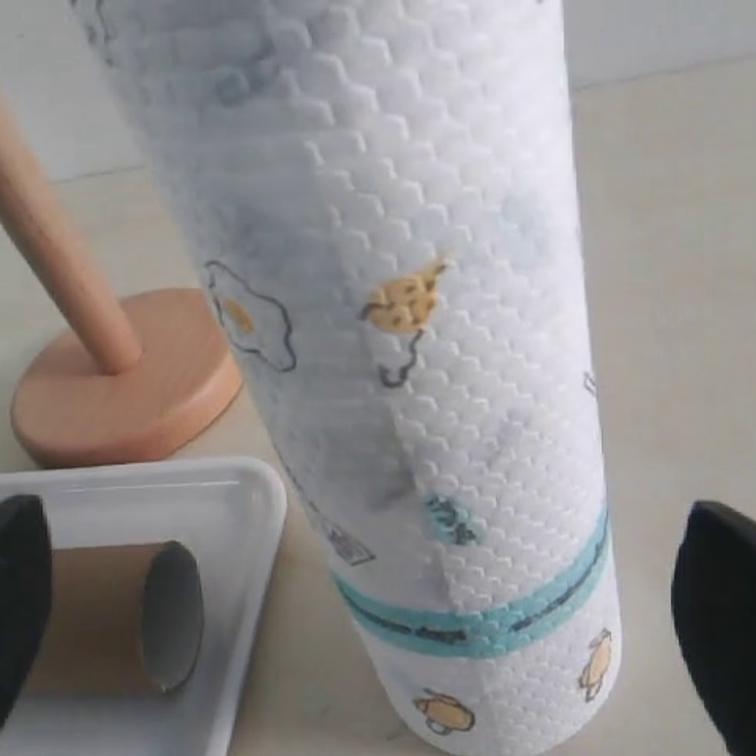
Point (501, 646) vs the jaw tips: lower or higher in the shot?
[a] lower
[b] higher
[a] lower
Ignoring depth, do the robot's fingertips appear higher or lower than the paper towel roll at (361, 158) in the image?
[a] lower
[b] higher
[a] lower
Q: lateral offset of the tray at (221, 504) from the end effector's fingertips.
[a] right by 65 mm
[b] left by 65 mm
[b] left by 65 mm
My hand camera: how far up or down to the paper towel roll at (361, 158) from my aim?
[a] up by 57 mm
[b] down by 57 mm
[a] up by 57 mm
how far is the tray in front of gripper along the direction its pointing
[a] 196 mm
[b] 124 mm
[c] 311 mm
[a] 196 mm
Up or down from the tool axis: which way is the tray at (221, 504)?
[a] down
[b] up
[a] down
